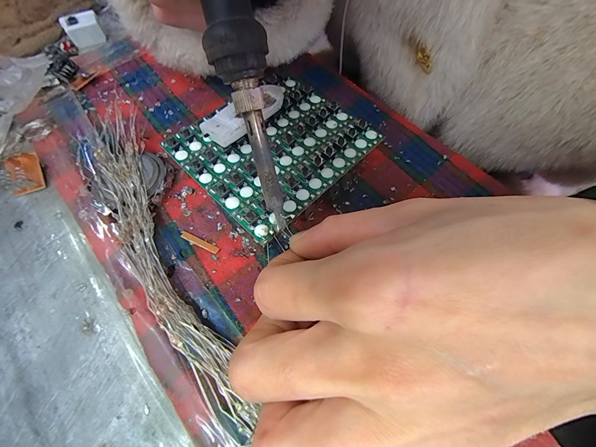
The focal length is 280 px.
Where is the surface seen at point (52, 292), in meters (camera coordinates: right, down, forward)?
(-0.122, 0.034, 0.140)

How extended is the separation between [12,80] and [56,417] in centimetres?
18.9

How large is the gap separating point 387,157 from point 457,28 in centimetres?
6.8

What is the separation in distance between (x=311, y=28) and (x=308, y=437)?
18.8 centimetres

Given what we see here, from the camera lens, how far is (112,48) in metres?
0.23

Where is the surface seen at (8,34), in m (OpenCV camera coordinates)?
(-0.219, -0.143, 0.214)

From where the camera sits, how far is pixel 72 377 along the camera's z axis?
123 mm

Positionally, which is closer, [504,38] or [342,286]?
[342,286]

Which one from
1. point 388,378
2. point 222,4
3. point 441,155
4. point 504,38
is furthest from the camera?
point 441,155

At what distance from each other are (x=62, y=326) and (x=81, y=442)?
5.0 cm

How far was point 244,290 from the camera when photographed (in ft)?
0.45

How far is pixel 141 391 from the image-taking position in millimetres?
120

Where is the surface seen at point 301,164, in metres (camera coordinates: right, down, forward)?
(0.002, -0.032, 0.155)

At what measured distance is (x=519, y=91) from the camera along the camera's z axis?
0.14 m

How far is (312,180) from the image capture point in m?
0.15

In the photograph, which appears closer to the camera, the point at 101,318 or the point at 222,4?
the point at 222,4

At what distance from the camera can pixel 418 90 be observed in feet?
0.56

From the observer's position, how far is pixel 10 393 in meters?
0.12

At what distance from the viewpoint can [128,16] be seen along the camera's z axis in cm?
16.4

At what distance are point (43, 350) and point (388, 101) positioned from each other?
9.45 inches

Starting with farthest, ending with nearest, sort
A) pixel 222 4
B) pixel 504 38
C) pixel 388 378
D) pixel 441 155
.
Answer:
pixel 441 155 → pixel 504 38 → pixel 222 4 → pixel 388 378

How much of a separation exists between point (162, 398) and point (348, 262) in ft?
0.35

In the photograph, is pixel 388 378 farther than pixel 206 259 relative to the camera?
No
